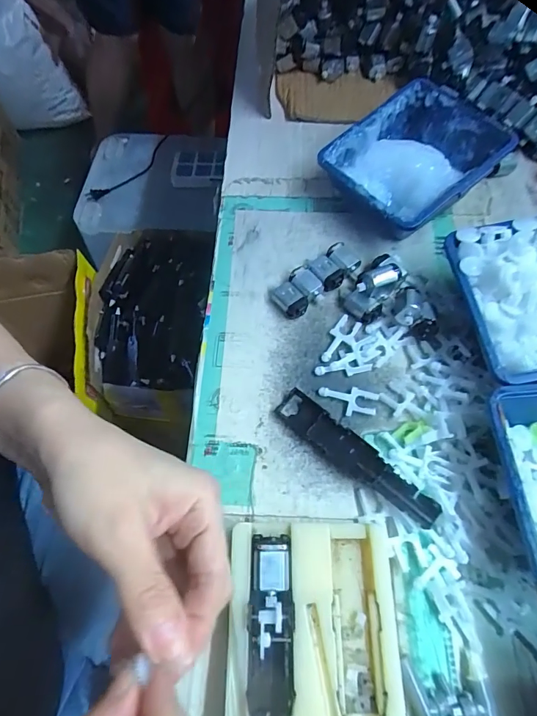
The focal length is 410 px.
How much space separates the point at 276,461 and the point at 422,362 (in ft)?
0.421

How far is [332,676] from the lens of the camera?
0.211 meters

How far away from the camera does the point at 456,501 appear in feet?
0.844

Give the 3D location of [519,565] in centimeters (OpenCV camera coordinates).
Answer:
(14.9, 12.4, 24.4)

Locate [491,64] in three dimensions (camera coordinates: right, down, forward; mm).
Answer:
(221, -291, 406)

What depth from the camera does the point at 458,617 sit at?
0.230m

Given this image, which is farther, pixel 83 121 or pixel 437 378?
pixel 83 121

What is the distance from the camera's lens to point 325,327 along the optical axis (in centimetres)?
32.2

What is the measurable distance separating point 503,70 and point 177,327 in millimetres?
495

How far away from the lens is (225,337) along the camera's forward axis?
0.319m

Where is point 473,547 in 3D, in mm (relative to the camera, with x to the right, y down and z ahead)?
(121, 112, 242)

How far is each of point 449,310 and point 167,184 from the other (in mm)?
804

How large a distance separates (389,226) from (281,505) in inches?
9.80

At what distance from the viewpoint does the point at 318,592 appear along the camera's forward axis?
22.6cm

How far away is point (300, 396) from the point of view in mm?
289

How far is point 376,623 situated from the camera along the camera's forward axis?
221mm

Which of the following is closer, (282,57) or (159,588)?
(159,588)

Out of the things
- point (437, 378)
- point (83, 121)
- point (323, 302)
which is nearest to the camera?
point (437, 378)

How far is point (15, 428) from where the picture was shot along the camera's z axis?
0.199m

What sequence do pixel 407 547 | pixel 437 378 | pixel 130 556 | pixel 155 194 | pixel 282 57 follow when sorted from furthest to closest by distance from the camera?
pixel 155 194, pixel 282 57, pixel 437 378, pixel 407 547, pixel 130 556

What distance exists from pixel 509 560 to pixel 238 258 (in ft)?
0.947

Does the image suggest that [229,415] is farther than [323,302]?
No

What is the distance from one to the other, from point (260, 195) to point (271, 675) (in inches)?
14.15
